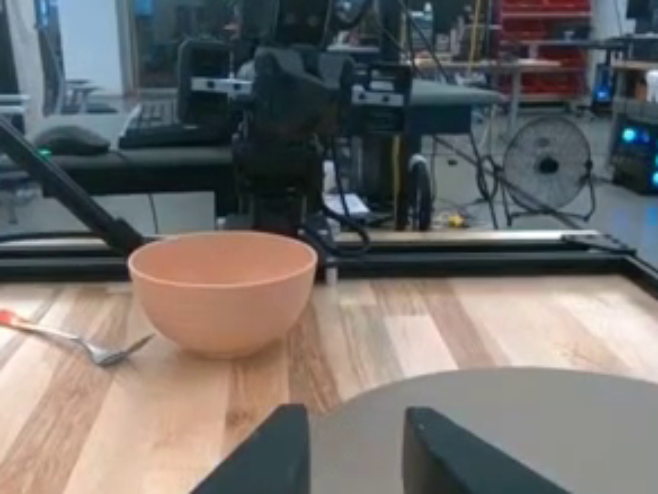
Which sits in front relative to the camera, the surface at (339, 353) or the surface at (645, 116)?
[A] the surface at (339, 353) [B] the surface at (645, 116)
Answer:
[A]
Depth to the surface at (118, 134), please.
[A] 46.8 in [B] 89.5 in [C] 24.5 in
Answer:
[A]
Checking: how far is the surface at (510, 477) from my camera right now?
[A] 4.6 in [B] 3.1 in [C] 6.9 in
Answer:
[B]
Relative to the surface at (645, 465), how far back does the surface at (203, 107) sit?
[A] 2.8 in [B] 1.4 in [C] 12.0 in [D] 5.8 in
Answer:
[D]
